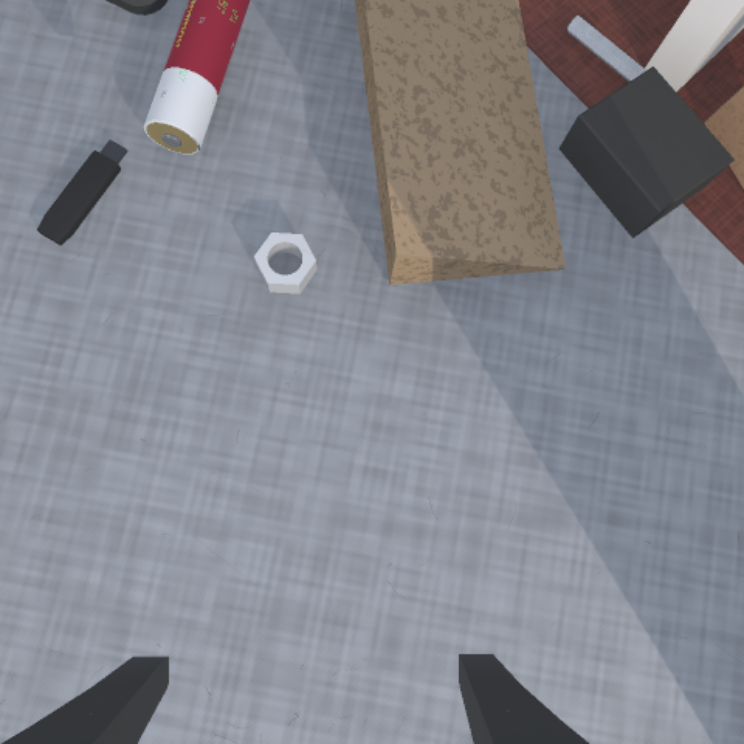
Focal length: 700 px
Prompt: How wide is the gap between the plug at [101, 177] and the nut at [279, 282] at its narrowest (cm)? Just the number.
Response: 6.3

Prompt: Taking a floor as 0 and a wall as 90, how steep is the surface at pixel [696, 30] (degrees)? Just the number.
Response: 90

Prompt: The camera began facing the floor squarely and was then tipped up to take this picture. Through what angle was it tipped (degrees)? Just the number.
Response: 13

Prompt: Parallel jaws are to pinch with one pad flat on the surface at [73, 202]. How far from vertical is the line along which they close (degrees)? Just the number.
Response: 1

